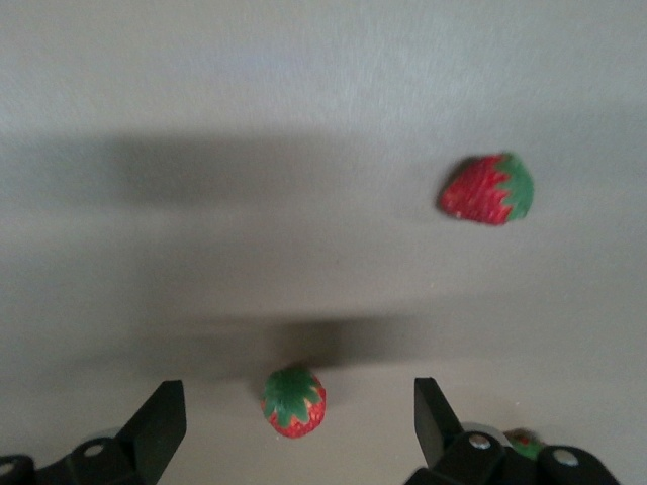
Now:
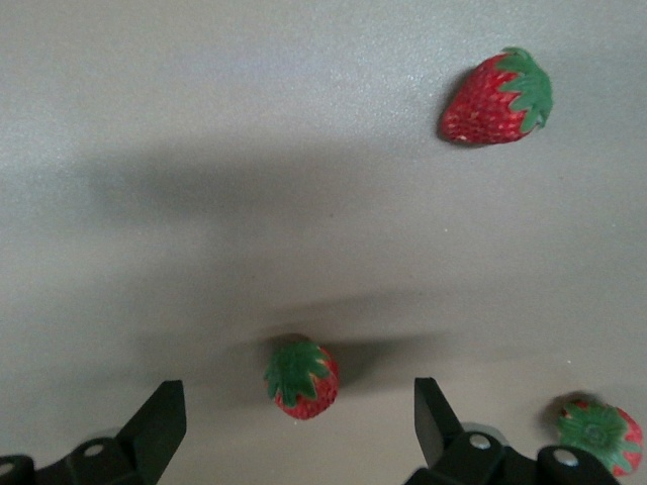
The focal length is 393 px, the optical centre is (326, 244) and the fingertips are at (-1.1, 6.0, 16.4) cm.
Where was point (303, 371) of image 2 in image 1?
[297, 395]
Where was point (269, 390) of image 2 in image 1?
[265, 409]
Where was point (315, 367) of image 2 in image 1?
[309, 393]
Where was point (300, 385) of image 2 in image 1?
[294, 408]
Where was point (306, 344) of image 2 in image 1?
[302, 372]
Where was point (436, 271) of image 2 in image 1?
[418, 318]
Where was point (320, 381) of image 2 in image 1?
[312, 406]
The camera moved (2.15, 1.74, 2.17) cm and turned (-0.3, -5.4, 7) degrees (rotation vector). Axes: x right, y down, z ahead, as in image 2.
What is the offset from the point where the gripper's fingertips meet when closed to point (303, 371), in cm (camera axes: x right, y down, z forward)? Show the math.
Same point in image 1: (297, 395)
Lens distortion: small
Without the rotation = (297, 395) rotated by (0.3, 5.4, -7) degrees = (352, 393)
Shift in x = 352 − 303 = 49 px
Pixels from centre = 352 − 326 = 26 px
Depth = (focal length × move right − pixels from centre × move ahead) ÷ shift = (393 × 2.15 − 26 × 2.17) ÷ 49 = (844.95 − 56.42) ÷ 49 = 788.53 ÷ 49 = 16.1 cm
Right of the camera = (x − centre x) × depth ÷ focal length = (303 − 326) × 16.1 ÷ 393 = -0.9 cm
Down from the camera = (y − centre y) × depth ÷ focal length = (371 − 244) × 16.1 ÷ 393 = 5.2 cm
Offset = (right, down, depth) − fingertips = (-0.9, 5.2, 16.1) − (-1.1, 6.0, 16.4) = (0.2, -0.8, -0.3) cm
Between the fingers? yes
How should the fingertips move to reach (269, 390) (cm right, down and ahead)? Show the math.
Same point in image 1: (265, 409)
Lens distortion: small
Without the rotation = (265, 409) rotated by (0.3, 5.4, -7) degrees = (323, 409)
Shift in x = 323 − 269 = 54 px
Pixels from centre = 323 − 326 = -3 px
Depth = (focal length × move right − pixels from centre × move ahead) ÷ shift = (393 × 2.15 − (-3) × 2.17) ÷ 54 = (844.95 − (-6.51)) ÷ 54 = 851.46 ÷ 54 = 15.8 cm
Right of the camera = (x − centre x) × depth ÷ focal length = (269 − 326) × 15.8 ÷ 393 = -2.3 cm
Down from the camera = (y − centre y) × depth ÷ focal length = (390 − 244) × 15.8 ÷ 393 = 5.9 cm
Offset = (right, down, depth) − fingertips = (-2.3, 5.9, 15.8) − (-1.1, 6.0, 16.4) = (-1.2, -0.1, -0.6) cm
Between the fingers? yes
